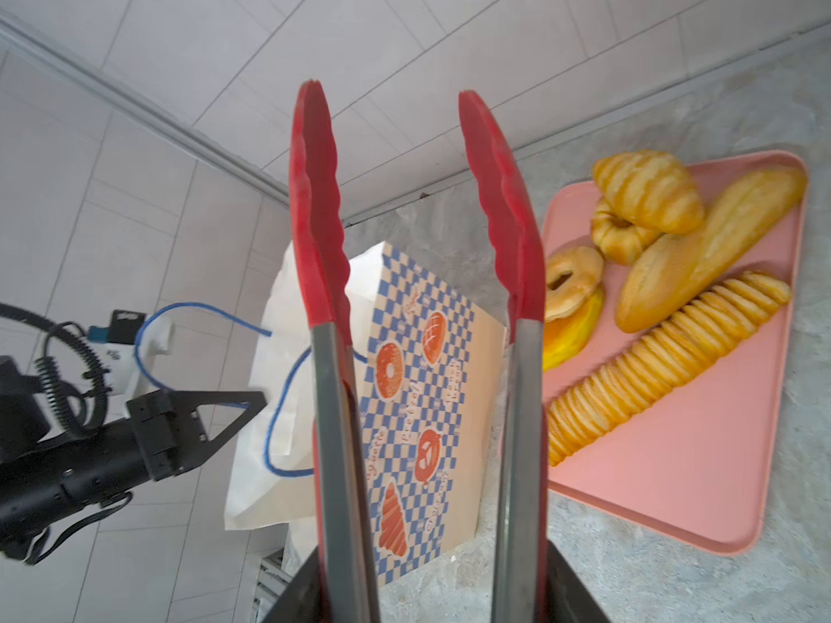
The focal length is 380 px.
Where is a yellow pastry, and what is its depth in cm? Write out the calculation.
Location: (645, 183)
Endpoints: (634, 152), (663, 231)
Apparent size = √((663 - 634)² + (231 - 152)²) = 84 px
Physical size ≈ 8.2 cm
Distance = focal length × physical size / apparent size = 380 × 8.2 / 84 = 37.1 cm
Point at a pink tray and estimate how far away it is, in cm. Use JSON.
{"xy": [674, 472], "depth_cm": 38.7}
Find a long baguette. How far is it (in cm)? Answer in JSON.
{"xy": [705, 330], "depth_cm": 37.1}
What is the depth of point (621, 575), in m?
0.400
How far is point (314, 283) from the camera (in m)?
0.094
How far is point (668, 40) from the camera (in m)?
0.443
